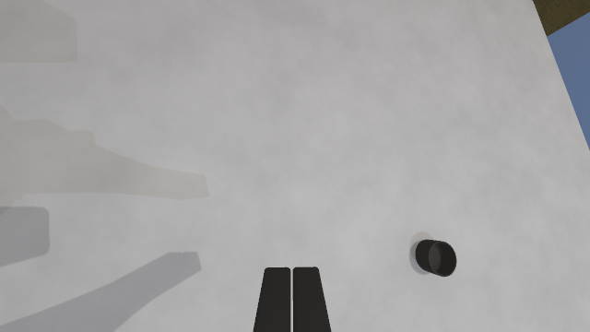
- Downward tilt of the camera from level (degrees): 72 degrees
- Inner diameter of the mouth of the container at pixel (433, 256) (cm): 3.0cm
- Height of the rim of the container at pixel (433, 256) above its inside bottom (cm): 1.3cm
